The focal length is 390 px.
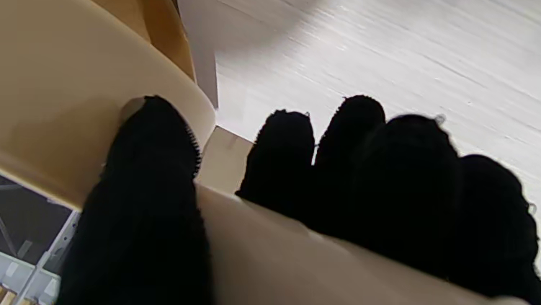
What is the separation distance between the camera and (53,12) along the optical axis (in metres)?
0.095

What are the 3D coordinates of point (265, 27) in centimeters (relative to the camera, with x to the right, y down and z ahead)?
(-0.2, -7.4, 23.1)

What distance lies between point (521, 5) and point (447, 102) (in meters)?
0.083

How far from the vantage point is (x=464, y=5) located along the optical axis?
146mm

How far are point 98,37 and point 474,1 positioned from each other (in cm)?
13.0

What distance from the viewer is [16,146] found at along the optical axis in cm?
9.1

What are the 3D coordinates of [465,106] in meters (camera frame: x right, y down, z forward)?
(0.108, -0.026, 0.205)

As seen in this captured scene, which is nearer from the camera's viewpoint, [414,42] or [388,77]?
[414,42]

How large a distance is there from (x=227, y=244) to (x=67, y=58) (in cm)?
5.9

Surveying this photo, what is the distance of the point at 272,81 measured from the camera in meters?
0.291

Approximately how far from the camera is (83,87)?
0.320 ft

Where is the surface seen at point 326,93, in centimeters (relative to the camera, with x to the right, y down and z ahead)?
(3.9, -4.1, 26.8)

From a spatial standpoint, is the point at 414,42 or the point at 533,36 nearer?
the point at 533,36

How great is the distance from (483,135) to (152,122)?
20.0 centimetres

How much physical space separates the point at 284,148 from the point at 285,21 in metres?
0.131

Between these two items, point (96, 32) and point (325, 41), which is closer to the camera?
point (96, 32)

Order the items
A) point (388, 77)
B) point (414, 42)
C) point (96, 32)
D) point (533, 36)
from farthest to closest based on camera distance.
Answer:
point (388, 77) > point (414, 42) > point (533, 36) > point (96, 32)

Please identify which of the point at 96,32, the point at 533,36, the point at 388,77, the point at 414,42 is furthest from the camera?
the point at 388,77

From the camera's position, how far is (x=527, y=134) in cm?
20.0

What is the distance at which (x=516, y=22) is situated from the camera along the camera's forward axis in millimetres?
140

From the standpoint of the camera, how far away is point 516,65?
159mm

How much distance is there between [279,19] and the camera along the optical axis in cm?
21.7

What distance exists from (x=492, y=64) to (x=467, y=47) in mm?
15
